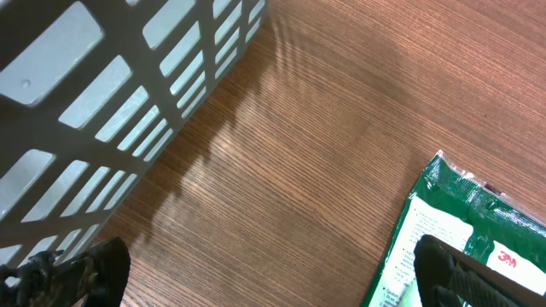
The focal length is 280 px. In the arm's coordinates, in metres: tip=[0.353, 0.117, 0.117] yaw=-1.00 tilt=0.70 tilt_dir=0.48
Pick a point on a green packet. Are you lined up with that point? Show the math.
Green packet: pixel (455, 209)
Where the gripper would land, going straight down: (259, 235)
Error right in the image ≈ 0.164 m
Error up in the image ≈ 0.023 m
Image right, in the arm's axes = (cos(yaw), sin(yaw)) = (cos(-1.00), sin(-1.00)) = (0.540, -0.841)
Image up, in the arm's axes = (-sin(yaw), cos(yaw)) = (0.841, 0.540)
Move = error right × image right + error up × image up = 0.164 × (0.540, -0.841) + 0.023 × (0.841, 0.540) = (0.108, -0.126) m
Goal = tip + move = (0.353, 0.117) + (0.108, -0.126) = (0.461, -0.009) m
Length of the move = √(0.108² + (-0.126)²) = 0.166 m
Lined up (within 0.02 m)? 0.166 ≥ 0.02, so no
